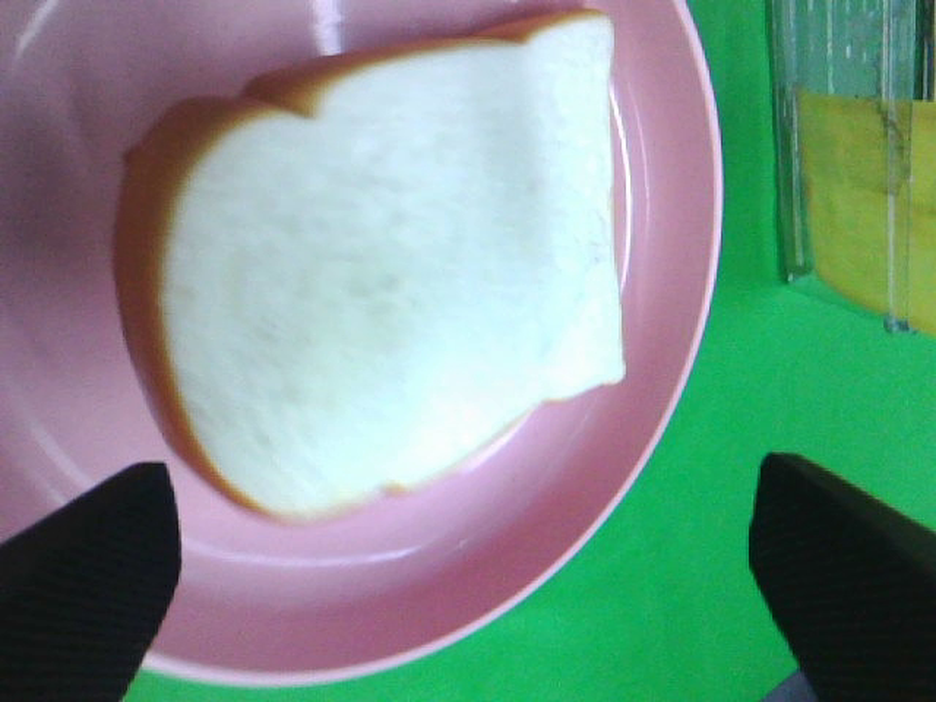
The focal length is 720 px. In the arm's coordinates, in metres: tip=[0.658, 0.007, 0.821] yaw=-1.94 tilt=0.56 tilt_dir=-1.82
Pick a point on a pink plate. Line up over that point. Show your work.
Pink plate: at (359, 593)
Spot straight below the gripper: (349, 409)
Error right in the picture ≈ 0.011 m
Error up in the picture ≈ -0.067 m
Picture right, in the arm's axes = (cos(yaw), sin(yaw)) = (cos(-1.94), sin(-1.94)) = (-0.361, -0.933)
Picture up, in the arm's axes = (-sin(yaw), cos(yaw)) = (0.933, -0.361)
Move = error right × picture right + error up × picture up = 0.011 × (-0.361, -0.933) + (-0.067) × (0.933, -0.361) = (-0.066, 0.014) m
Target = tip + move = (0.658, 0.007) + (-0.066, 0.014) = (0.592, 0.021) m
Distance to move = √((-0.066)² + 0.014²) = 0.067 m
Lined up already (within 0.02 m)? 0.067 ≥ 0.02, so no
